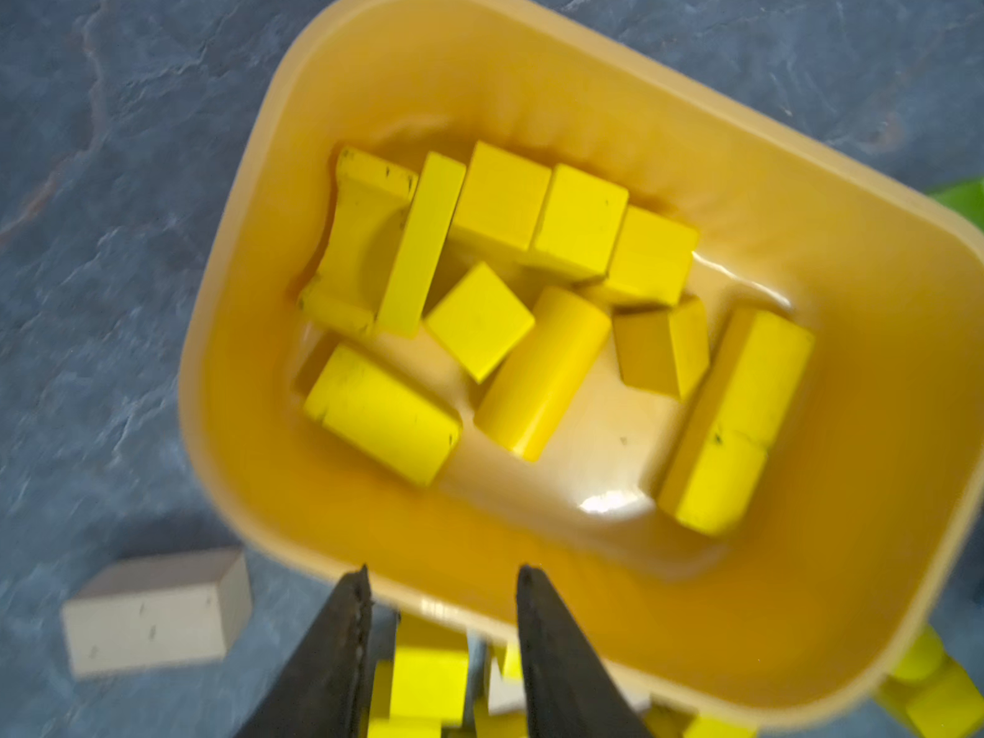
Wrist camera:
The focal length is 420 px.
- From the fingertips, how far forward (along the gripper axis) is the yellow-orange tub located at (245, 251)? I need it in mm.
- roughly 61 mm
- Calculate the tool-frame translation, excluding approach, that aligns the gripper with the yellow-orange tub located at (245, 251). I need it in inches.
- left: 2.2 in; up: 2.3 in
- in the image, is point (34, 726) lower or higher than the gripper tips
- lower
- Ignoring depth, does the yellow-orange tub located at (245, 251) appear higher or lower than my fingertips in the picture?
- higher
